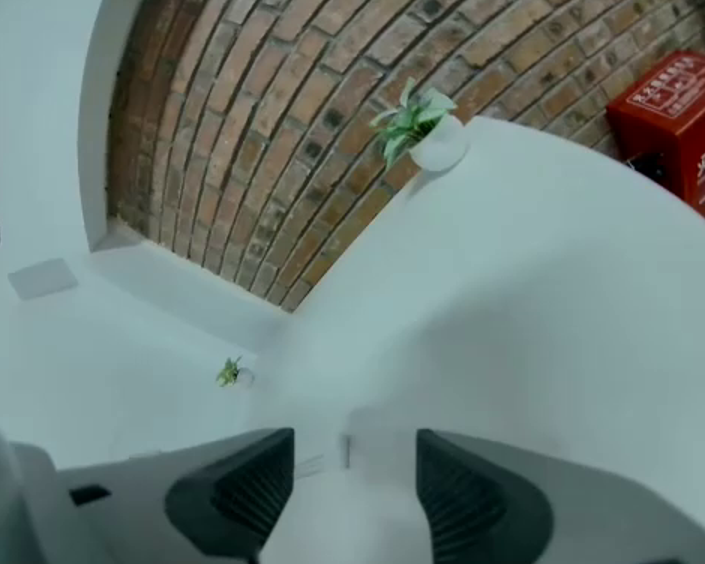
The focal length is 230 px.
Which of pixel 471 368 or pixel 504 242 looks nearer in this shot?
pixel 471 368

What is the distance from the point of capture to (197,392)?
581mm

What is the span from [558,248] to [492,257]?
37 millimetres

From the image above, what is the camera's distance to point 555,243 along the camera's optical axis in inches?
3.43

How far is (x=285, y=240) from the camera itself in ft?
1.999

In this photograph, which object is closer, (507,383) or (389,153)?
(507,383)

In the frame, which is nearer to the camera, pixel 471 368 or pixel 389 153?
pixel 471 368

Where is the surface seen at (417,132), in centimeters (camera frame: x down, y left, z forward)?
(-14.0, -5.9, 19.3)

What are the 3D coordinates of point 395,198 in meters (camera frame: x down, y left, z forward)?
(-0.115, -0.058, 0.305)

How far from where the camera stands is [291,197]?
1.743 feet

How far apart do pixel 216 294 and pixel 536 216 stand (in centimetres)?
79.5

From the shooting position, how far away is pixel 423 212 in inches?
8.50

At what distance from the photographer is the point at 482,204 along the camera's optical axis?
0.148 metres

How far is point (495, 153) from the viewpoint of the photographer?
0.531ft

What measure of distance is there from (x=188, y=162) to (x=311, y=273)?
1.469 ft

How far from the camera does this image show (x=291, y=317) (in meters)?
0.495

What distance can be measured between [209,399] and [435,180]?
2.658 ft

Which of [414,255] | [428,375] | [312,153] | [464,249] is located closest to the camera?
[428,375]

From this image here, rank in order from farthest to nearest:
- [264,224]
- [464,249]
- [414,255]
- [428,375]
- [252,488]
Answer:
[264,224], [414,255], [464,249], [428,375], [252,488]

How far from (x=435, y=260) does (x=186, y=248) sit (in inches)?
30.37

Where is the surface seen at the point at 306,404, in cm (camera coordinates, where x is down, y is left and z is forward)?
(13.0, 5.0, 21.7)

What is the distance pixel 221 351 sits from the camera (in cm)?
63.6

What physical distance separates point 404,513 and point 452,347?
9.0 cm
